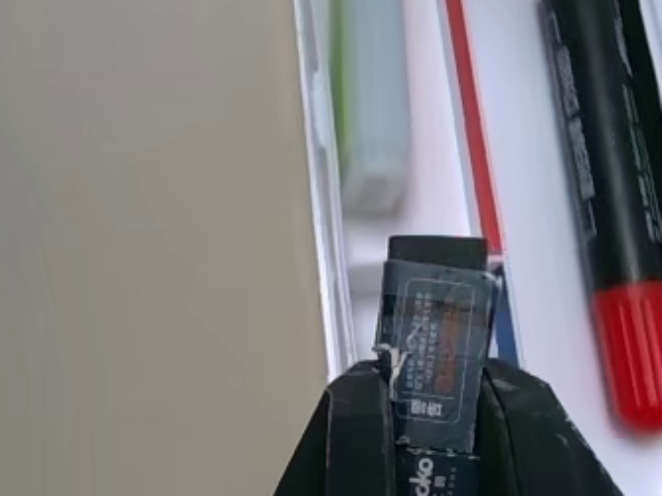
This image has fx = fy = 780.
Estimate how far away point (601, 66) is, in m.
0.19
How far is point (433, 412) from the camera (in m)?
0.11
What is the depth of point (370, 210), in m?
0.18
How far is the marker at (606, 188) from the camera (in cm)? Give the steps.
Physical span ≈ 1.8 cm
Opposite edges: (576, 195), (651, 180)
Span in the image = √((651 - 576)² + (195 - 180)²) = 76 px
Depth = focal length × physical span / span in the image = 780 × 1.8 / 76 = 18.5 cm
